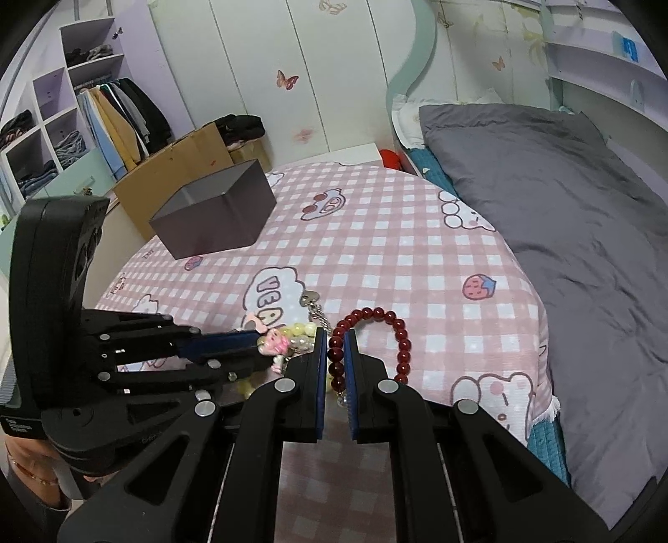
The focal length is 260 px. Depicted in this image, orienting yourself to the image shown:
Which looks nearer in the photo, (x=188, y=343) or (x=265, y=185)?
(x=188, y=343)

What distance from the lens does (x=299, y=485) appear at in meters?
0.100

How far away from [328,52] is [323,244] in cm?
132.7

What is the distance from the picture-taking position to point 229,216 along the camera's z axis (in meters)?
0.245

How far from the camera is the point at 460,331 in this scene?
14.2cm

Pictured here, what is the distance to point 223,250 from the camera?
28.3cm

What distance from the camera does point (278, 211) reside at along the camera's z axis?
0.312m

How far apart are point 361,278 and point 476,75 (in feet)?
5.091

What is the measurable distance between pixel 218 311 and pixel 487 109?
1.307m

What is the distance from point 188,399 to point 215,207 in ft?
0.654

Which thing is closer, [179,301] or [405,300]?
[405,300]

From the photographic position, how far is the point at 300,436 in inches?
2.58

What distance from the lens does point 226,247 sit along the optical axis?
0.914ft

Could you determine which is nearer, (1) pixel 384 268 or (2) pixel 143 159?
(1) pixel 384 268

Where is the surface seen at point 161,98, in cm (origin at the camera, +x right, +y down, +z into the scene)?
(-99.6, -101.0, 99.1)

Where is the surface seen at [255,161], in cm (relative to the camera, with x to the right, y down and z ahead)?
(-9.3, -13.3, 28.2)

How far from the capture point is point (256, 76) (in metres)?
1.058

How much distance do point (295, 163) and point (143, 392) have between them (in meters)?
1.482

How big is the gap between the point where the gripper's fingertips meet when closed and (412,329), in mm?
54

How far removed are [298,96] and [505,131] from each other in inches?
41.21

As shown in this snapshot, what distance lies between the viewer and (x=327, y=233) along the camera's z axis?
24.9cm

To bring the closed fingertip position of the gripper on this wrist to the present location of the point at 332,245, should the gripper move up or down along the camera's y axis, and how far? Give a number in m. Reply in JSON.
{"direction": "up", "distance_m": 0.060}

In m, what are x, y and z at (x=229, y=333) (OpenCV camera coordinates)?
(-0.067, 0.040, 0.154)

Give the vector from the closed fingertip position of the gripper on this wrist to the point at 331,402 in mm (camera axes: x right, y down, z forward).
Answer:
(-2, 37, 4)

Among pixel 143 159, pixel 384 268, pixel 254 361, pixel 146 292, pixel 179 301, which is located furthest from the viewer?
pixel 143 159

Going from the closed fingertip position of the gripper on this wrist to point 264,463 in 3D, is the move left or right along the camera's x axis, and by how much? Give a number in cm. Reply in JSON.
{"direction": "left", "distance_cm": 1.8}

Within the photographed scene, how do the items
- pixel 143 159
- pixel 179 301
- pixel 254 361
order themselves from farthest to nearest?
pixel 143 159 > pixel 179 301 > pixel 254 361
